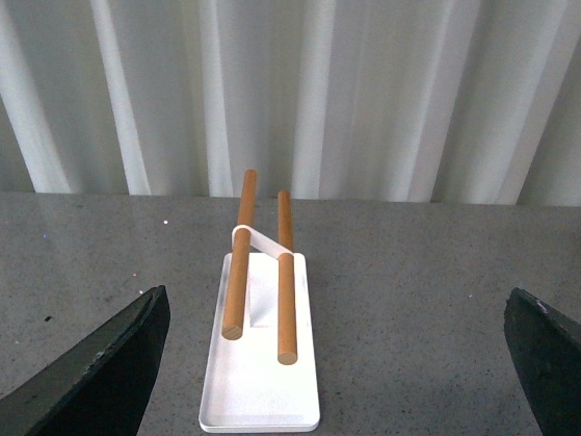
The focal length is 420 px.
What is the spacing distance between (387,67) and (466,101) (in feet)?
0.493

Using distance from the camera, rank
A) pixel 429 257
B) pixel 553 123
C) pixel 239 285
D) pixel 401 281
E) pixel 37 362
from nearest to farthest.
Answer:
pixel 239 285 → pixel 37 362 → pixel 401 281 → pixel 429 257 → pixel 553 123

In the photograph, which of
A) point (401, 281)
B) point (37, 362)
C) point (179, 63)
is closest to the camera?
point (37, 362)

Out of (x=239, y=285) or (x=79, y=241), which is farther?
(x=79, y=241)

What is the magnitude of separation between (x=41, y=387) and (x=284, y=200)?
0.426 m

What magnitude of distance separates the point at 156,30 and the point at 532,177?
0.686 metres

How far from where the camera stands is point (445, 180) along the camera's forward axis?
29.80 inches

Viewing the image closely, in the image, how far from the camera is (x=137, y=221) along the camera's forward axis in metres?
0.648

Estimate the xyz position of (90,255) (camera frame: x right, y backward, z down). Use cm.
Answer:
(-27.4, -57.0, 5.1)

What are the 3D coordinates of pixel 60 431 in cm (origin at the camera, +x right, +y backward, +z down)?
(-3.4, -6.2, 3.2)

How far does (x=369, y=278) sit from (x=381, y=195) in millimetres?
246

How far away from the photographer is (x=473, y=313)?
1.631ft

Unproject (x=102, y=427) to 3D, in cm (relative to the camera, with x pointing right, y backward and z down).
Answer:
(-3.3, -7.3, 3.7)

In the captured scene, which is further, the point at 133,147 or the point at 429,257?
the point at 133,147

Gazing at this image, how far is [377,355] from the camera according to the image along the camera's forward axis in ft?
1.440

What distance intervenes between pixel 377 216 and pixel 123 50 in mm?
454

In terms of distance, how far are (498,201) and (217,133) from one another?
1.655 ft

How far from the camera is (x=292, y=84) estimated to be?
0.636m

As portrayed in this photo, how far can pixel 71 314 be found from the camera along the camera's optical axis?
1.556 ft

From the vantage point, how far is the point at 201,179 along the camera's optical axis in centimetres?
75.1

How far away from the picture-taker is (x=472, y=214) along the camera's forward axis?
0.702 metres

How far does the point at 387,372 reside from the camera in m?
0.419
